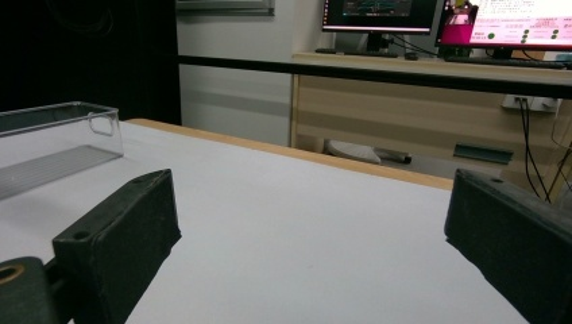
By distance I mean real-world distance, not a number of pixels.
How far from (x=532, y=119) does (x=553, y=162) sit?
0.21 metres

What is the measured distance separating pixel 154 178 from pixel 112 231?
24mm

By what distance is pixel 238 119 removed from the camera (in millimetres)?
1744

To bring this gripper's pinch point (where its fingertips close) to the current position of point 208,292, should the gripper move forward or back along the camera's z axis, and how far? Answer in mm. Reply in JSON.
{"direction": "forward", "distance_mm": 108}

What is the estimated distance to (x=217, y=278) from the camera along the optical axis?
0.765ft

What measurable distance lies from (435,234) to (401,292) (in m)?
0.10

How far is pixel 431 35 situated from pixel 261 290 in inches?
68.58

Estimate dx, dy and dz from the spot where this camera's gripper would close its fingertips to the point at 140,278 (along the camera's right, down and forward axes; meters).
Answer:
(-0.045, 0.023, -0.039)

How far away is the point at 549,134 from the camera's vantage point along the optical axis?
1.16 metres

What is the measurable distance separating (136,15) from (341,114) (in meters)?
1.05

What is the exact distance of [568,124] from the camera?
112.7 centimetres

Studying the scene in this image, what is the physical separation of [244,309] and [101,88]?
1424 millimetres

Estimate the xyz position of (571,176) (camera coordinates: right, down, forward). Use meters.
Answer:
(1.158, 0.060, 1.182)

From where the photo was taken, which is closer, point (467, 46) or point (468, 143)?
point (468, 143)

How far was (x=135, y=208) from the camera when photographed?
2.81 inches

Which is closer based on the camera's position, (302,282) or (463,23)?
(302,282)

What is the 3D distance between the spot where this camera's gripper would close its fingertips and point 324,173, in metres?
0.32

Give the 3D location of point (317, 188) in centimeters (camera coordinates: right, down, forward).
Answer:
(4.2, 3.5, 38.4)

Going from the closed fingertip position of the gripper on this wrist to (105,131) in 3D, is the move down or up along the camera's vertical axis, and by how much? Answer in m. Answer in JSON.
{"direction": "up", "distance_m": 0.049}

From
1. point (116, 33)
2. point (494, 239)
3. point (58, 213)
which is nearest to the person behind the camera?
point (494, 239)

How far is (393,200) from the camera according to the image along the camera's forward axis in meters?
0.36

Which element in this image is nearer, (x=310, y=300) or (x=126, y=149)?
(x=310, y=300)

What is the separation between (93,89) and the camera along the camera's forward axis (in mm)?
1279

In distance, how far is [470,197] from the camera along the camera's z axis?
3.32 inches

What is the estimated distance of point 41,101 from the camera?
1115mm

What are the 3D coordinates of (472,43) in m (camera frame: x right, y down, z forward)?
(0.946, -0.594, 1.469)

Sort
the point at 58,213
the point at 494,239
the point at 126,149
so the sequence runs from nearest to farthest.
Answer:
1. the point at 494,239
2. the point at 58,213
3. the point at 126,149
